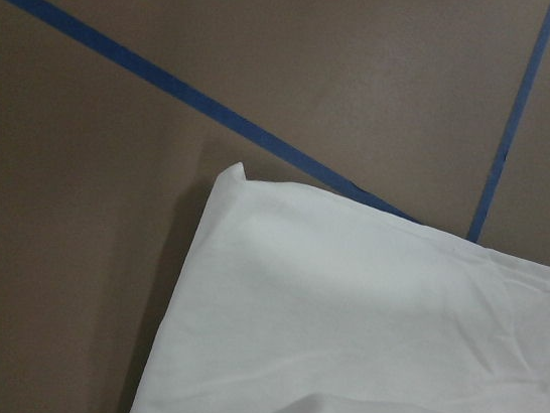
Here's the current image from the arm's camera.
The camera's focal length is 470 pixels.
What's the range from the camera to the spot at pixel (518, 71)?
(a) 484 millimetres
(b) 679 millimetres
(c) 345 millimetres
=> c
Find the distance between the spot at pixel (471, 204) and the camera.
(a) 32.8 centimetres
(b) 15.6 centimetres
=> a
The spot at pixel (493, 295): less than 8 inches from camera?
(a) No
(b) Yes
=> a
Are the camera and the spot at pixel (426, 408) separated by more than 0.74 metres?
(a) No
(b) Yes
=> a
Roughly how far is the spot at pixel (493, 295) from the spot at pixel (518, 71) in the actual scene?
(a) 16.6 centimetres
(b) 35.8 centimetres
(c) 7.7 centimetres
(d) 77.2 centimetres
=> a
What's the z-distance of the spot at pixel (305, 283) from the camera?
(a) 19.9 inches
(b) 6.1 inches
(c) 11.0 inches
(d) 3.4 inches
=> c
